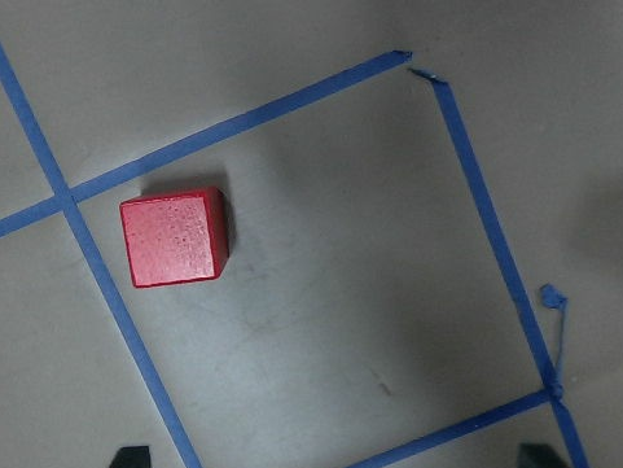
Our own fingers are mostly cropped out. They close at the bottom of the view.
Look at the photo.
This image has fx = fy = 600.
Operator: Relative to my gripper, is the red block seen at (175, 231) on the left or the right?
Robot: Left, no doubt.
